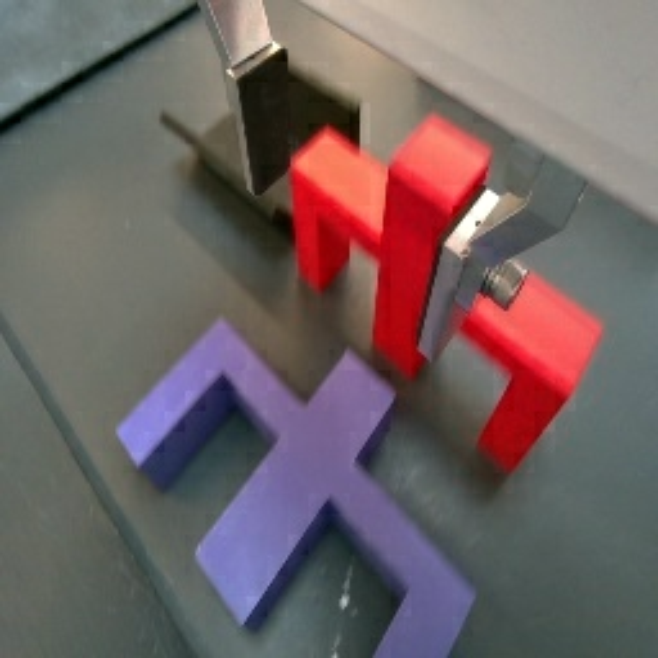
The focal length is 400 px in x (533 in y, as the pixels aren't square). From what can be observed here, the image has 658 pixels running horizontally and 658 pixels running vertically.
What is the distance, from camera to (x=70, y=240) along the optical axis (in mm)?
293

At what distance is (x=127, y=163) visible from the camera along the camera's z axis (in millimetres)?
329

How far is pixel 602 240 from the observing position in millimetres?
276

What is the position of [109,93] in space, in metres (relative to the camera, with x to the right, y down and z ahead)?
(-0.200, -0.165, 0.373)

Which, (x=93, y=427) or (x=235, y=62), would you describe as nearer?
(x=235, y=62)

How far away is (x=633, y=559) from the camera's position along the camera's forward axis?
0.189 m

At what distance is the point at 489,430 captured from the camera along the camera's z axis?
20.2 cm

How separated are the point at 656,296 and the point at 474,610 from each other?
0.197 metres

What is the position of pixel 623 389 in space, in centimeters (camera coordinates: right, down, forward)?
(17.2, 2.6, 22.7)

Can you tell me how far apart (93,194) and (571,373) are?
0.333 metres

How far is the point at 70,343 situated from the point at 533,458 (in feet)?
0.914

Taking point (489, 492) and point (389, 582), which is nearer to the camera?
point (389, 582)

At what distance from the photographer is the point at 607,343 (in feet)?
0.789

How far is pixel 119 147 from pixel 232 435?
0.232 metres

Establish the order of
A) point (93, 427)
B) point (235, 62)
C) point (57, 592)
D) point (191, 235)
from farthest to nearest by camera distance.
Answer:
1. point (191, 235)
2. point (93, 427)
3. point (57, 592)
4. point (235, 62)

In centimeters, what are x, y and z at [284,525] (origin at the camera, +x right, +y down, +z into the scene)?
(-1.6, 6.4, 17.2)

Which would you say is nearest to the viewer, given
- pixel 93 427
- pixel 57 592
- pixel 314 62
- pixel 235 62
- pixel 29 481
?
pixel 235 62

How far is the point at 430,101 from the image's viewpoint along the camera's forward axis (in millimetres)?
352

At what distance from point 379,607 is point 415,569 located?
0.109ft

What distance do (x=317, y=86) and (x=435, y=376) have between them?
0.565ft

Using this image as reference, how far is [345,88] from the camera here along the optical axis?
365 millimetres

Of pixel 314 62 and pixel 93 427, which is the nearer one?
pixel 93 427

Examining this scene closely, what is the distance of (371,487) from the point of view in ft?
0.583
